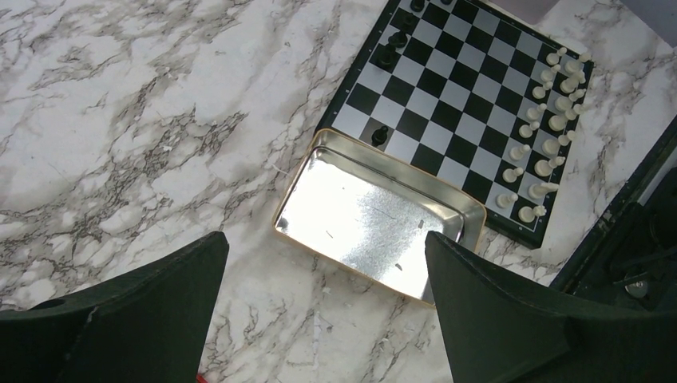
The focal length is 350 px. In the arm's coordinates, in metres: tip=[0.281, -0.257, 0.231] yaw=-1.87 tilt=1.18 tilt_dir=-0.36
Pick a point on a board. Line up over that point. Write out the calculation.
Board: pixel (449, 99)
Spot straight below the gripper: (302, 277)
Offset right in the picture: about 0.168 m
Offset up in the picture: about 0.207 m
Picture right, in the arm's axes = (cos(yaw), sin(yaw)) = (cos(-1.87), sin(-1.87)) = (-0.295, -0.956)
Picture up, in the arm's axes = (-sin(yaw), cos(yaw)) = (0.956, -0.295)
Move = offset right * picture right + offset up * picture up = 0.168 * (-0.295, -0.956) + 0.207 * (0.956, -0.295) = (0.148, -0.222) m
Goal = tip + move = (0.281, -0.257) + (0.148, -0.222) = (0.429, -0.479) m
Distance to move = sqrt(0.148^2 + (-0.222)^2) = 0.267 m
Lined up already (within 0.02 m)? 0.267 >= 0.02, so no
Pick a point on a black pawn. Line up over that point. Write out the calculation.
Black pawn: pixel (379, 137)
Spot straight below the gripper: (302, 277)
Offset right in the picture: about 0.078 m
Offset up in the picture: about 0.148 m
Picture right, in the arm's axes = (cos(yaw), sin(yaw)) = (cos(-1.87), sin(-1.87)) = (-0.295, -0.956)
Picture up, in the arm's axes = (-sin(yaw), cos(yaw)) = (0.956, -0.295)
Move = offset right * picture right + offset up * picture up = 0.078 * (-0.295, -0.956) + 0.148 * (0.956, -0.295) = (0.118, -0.118) m
Goal = tip + move = (0.281, -0.257) + (0.118, -0.118) = (0.399, -0.375) m
Distance to move = sqrt(0.118^2 + (-0.118)^2) = 0.167 m
Lined up already (within 0.02 m)? 0.167 >= 0.02, so no
